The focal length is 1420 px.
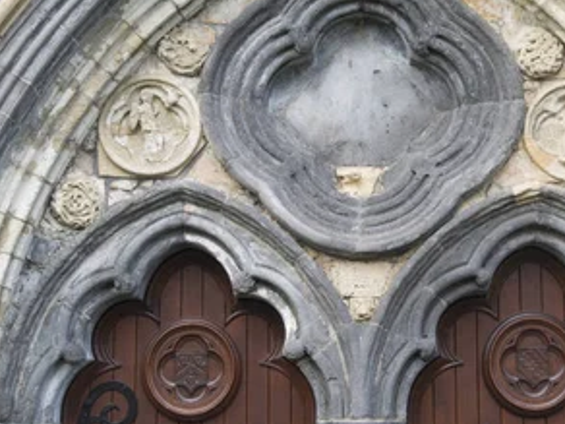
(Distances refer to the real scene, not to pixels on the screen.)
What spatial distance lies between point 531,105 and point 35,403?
7.87 feet

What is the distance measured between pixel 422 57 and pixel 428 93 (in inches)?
7.1

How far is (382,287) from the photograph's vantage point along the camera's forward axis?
5.87m

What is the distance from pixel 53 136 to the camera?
19.6 feet

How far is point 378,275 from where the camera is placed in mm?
5887

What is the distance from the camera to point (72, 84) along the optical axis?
235 inches

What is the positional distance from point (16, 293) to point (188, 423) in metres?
0.90

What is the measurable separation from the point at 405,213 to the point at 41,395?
1.67 metres

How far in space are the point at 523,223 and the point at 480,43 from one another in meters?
0.79

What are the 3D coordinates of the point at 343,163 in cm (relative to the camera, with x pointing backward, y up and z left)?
(-614, 21, -26)

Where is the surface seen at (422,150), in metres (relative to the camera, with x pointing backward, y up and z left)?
(-6.02, 0.26, -0.60)

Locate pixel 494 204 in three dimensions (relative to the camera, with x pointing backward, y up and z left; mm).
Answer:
(-5831, 31, -874)

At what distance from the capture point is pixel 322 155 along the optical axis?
20.1 feet

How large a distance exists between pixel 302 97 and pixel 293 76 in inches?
4.0

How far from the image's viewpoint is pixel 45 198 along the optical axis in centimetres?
598

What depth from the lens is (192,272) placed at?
20.1 ft

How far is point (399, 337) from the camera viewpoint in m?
5.82

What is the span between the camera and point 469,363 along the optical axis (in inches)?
236
